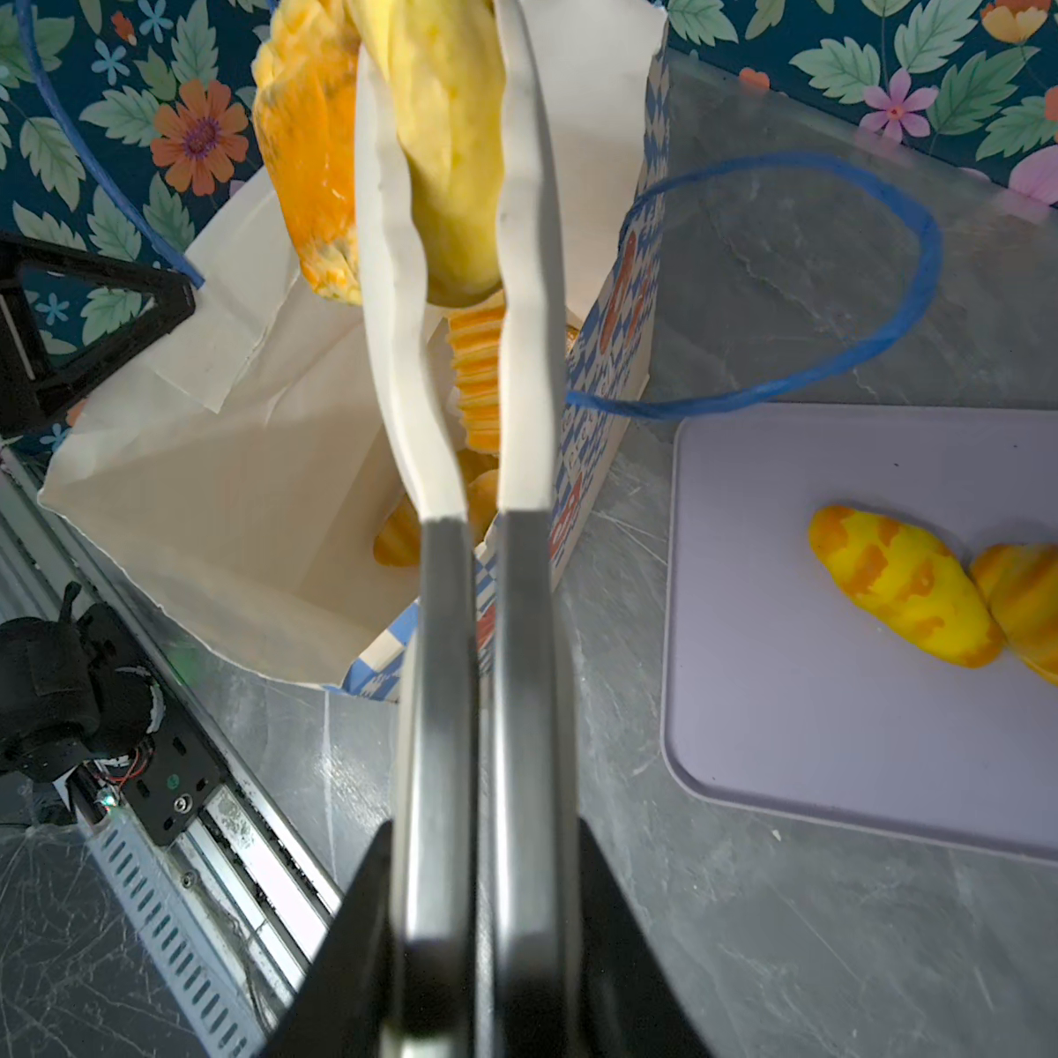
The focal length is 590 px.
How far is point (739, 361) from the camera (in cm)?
48.1
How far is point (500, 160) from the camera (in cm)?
10.1
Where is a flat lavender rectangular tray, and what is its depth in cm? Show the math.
Position in the image: (966, 750)
Opposite edges: (972, 846), (987, 409)
Apparent size = sqrt((987 - 972)**2 + (846 - 409)**2) = 437 px
Actual size ~ 27.6 cm
Distance = focal length * actual size / apparent size = 590 * 27.6 / 437 = 37.3 cm
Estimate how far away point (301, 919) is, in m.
0.421
